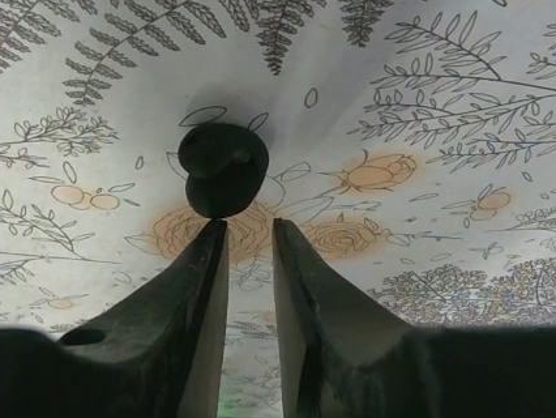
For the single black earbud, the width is 2.1 centimeters.
